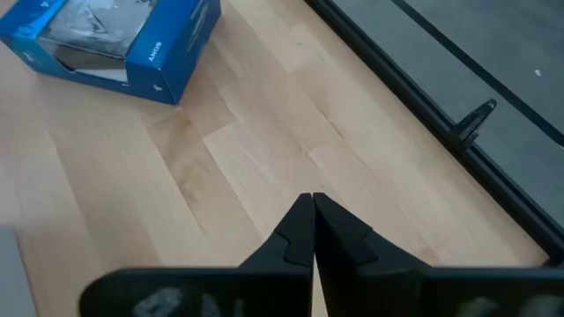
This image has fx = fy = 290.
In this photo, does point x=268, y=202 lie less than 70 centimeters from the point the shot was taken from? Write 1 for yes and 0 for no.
1
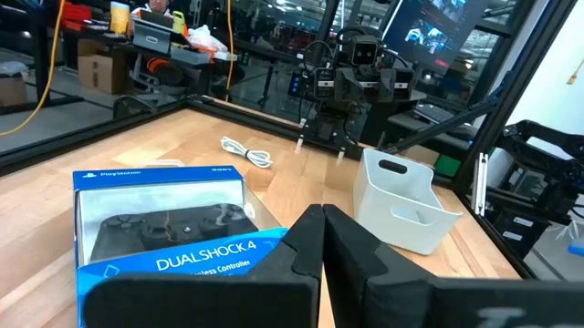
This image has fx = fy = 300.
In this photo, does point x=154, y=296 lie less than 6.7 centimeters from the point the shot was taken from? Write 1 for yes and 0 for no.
1
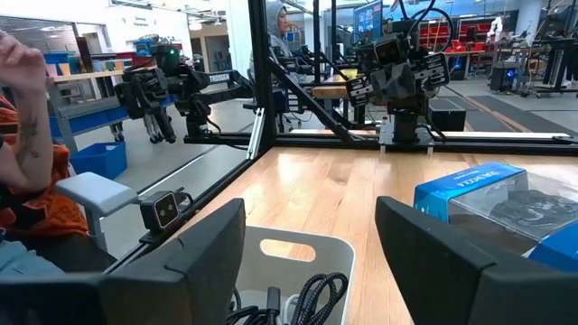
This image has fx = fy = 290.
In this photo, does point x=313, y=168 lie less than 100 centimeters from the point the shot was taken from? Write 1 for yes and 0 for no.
1
